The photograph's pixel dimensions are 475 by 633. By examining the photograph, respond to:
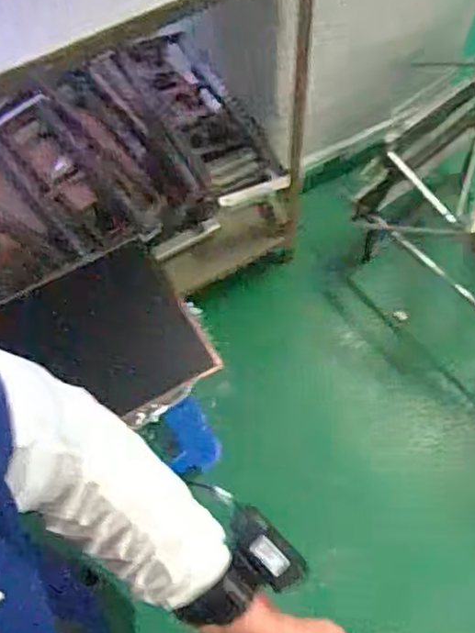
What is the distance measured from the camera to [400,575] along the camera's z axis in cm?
142.1

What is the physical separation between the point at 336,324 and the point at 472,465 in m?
0.467

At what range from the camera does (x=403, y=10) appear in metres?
1.465

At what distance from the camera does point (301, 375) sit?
1691mm

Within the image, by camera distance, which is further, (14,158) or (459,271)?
(14,158)

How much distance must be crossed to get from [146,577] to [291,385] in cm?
123.4

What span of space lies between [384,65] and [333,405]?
2.536 feet

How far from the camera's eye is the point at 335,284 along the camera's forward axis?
1.681 meters

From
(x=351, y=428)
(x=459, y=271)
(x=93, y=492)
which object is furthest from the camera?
(x=351, y=428)

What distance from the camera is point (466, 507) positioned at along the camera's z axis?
1445mm

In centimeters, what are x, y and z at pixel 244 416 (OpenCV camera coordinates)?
(1.9, 25.8, 169.5)

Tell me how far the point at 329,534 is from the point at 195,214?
0.802 m

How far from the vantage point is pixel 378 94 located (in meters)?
1.631

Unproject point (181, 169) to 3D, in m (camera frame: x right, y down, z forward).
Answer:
(-0.132, -0.339, 1.666)

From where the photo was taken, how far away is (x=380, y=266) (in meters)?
1.583

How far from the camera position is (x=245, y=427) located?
1.698 meters

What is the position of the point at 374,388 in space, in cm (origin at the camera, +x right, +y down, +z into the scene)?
(33.1, 17.9, 162.0)

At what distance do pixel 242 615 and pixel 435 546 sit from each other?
1.059 metres

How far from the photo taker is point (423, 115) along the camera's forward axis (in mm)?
1558

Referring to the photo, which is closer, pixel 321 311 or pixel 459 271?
pixel 459 271

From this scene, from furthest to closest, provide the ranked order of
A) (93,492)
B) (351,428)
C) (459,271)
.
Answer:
(351,428), (459,271), (93,492)

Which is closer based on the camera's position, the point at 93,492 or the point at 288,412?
the point at 93,492

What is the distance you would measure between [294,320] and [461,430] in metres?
0.491
